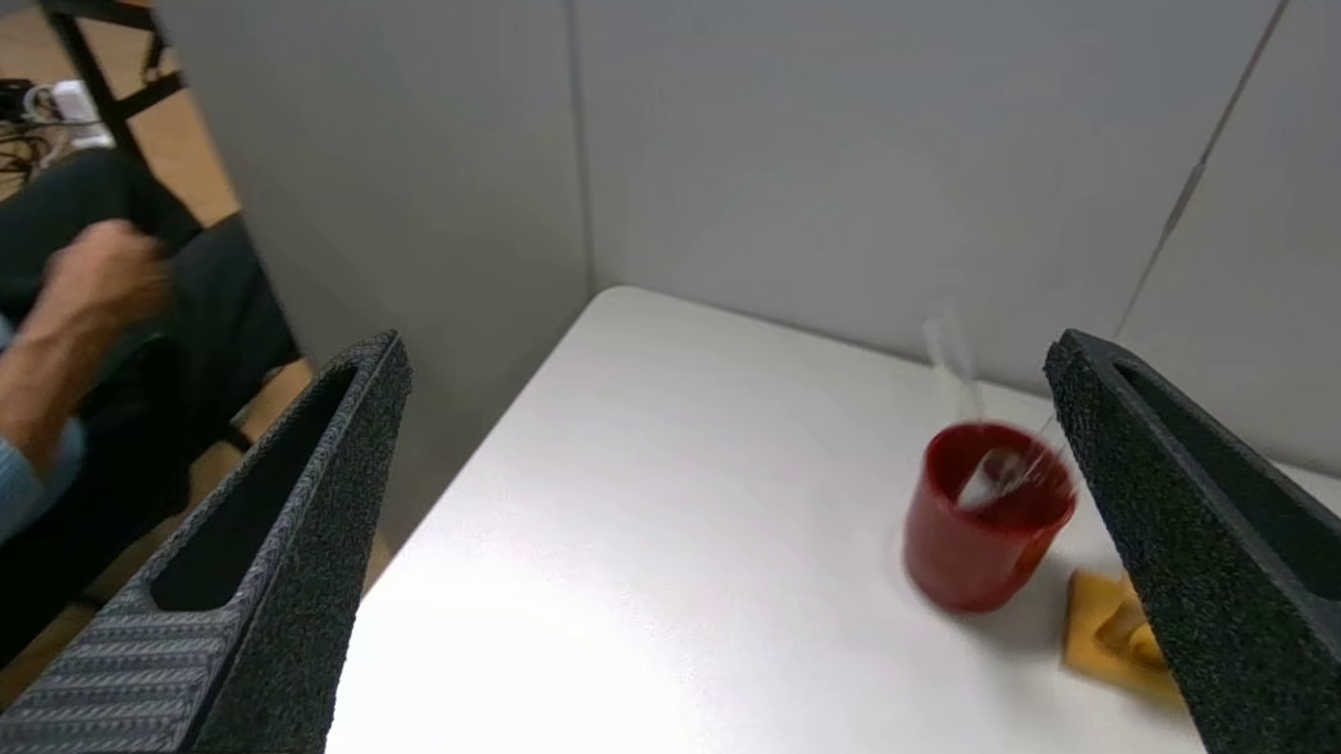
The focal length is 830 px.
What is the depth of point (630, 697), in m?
0.46
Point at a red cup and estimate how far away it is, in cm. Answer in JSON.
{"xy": [975, 551], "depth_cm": 44.2}
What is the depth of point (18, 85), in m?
2.50
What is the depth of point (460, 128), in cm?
68.9
